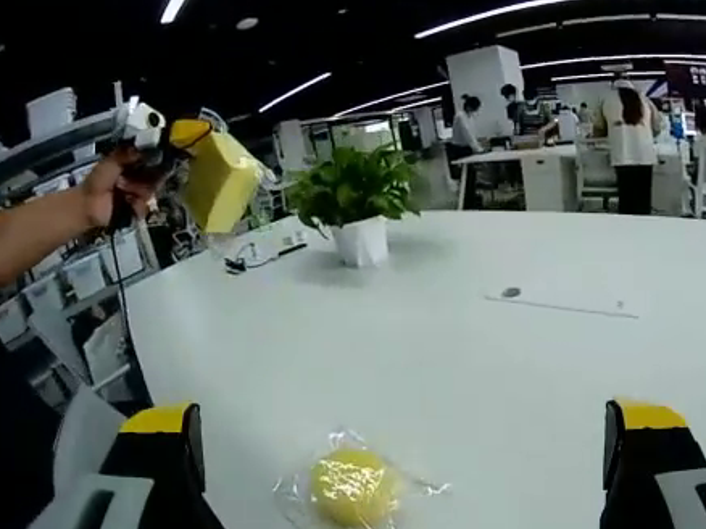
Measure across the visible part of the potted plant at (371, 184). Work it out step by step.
Actual size ≈ 27.4 cm
Edges: (331, 227), (401, 154)
Apparent size = √((401 - 331)² + (227 - 154)²) = 101 px
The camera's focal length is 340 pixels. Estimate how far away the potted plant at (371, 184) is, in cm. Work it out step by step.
Distance = focal length · actual size / apparent size = 340 · 27.4 / 101 = 92.2 cm
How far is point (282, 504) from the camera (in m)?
0.274
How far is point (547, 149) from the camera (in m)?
3.382
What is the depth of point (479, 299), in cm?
64.4
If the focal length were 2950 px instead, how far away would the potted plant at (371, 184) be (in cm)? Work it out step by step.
Distance = focal length · actual size / apparent size = 2950 · 27.4 / 101 = 800.3 cm
